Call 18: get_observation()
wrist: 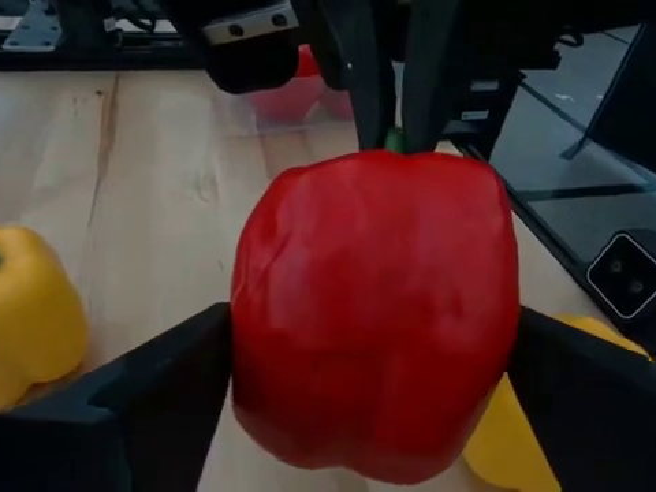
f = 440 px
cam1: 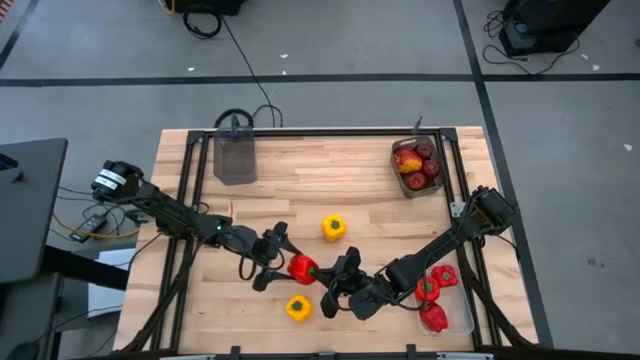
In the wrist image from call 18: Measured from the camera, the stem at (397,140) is 5 inches away.
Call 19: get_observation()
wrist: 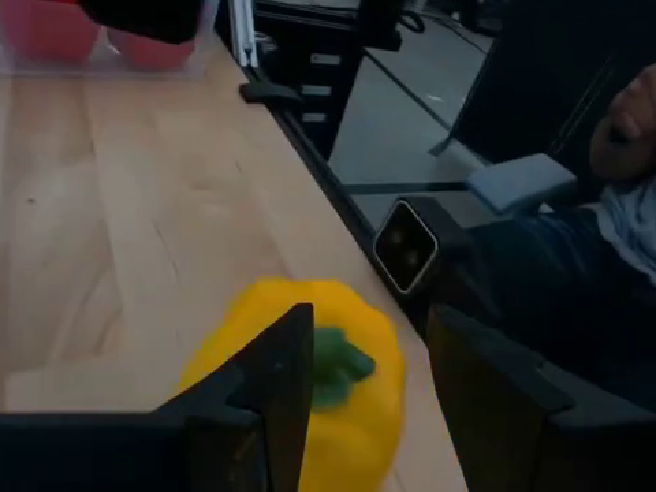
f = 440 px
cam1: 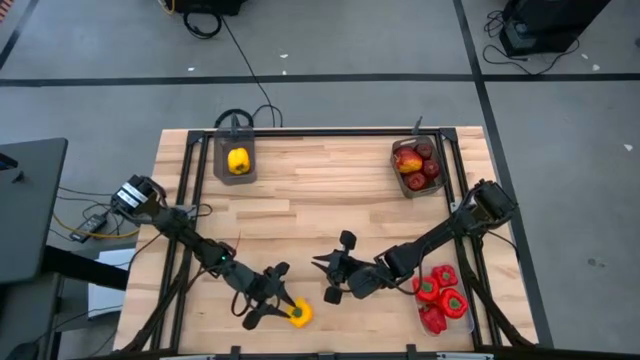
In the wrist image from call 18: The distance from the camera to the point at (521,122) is 93 inches.
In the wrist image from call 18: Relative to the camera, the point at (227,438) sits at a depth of 8 inches.
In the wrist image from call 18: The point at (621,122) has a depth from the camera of 82 inches.
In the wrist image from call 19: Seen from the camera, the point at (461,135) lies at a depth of 93 inches.
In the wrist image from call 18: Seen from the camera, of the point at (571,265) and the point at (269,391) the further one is the point at (571,265).
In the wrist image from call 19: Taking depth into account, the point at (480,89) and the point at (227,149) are 85 inches apart.
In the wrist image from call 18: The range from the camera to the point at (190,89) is 19 inches.
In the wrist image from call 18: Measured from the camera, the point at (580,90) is 106 inches away.
